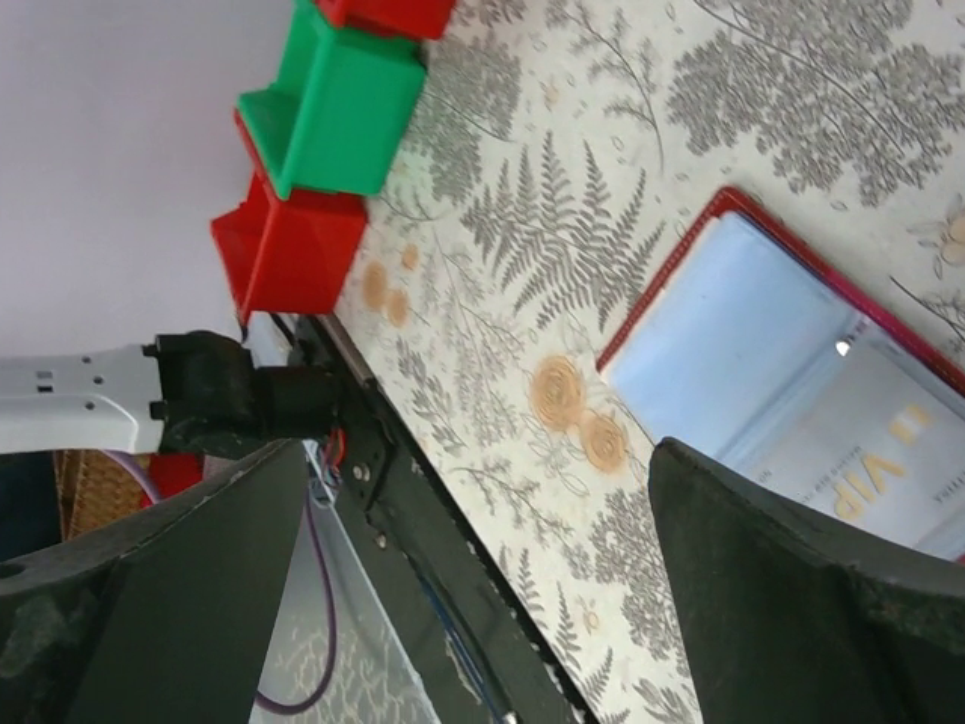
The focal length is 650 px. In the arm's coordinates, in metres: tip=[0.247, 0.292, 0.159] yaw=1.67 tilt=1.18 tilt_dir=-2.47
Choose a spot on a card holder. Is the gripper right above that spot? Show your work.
Card holder: pixel (700, 317)
Where the gripper would land: (796, 422)
Error right in the image ≈ -0.038 m
Error up in the image ≈ 0.040 m
Image right, in the arm's axes = (cos(yaw), sin(yaw)) = (cos(1.67), sin(1.67)) = (-0.099, 0.995)
Image up, in the arm's axes = (-sin(yaw), cos(yaw)) = (-0.995, -0.099)
Move = error right × image right + error up × image up = -0.038 × (-0.099, 0.995) + 0.040 × (-0.995, -0.099) = (-0.036, -0.042) m
Goal = tip + move = (0.247, 0.292) + (-0.036, -0.042) = (0.211, 0.250) m
Distance to move = √((-0.036)² + (-0.042)²) = 0.055 m
Lined up (within 0.02 m)? 0.055 ≥ 0.02, so no
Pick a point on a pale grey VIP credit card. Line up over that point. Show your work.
Pale grey VIP credit card: pixel (882, 460)
Where the gripper would land: (796, 422)
Error right in the image ≈ 0.029 m
Error up in the image ≈ -0.011 m
Image right, in the arm's axes = (cos(yaw), sin(yaw)) = (cos(1.67), sin(1.67)) = (-0.099, 0.995)
Image up, in the arm's axes = (-sin(yaw), cos(yaw)) = (-0.995, -0.099)
Move = error right × image right + error up × image up = 0.029 × (-0.099, 0.995) + (-0.011) × (-0.995, -0.099) = (0.008, 0.030) m
Goal = tip + move = (0.247, 0.292) + (0.008, 0.030) = (0.255, 0.322) m
Distance to move = √(0.008² + 0.030²) = 0.031 m
Already lined up (within 0.02 m)? 0.031 ≥ 0.02, so no
